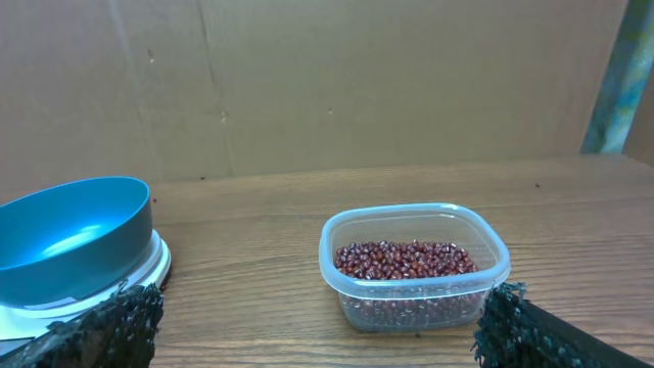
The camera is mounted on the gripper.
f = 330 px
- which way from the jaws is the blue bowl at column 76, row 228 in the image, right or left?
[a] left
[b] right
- a
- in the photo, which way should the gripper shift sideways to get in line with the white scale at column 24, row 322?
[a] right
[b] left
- b
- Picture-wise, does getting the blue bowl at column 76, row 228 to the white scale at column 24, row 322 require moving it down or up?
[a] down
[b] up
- a
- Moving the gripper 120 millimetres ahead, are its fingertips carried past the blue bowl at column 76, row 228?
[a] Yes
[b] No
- b
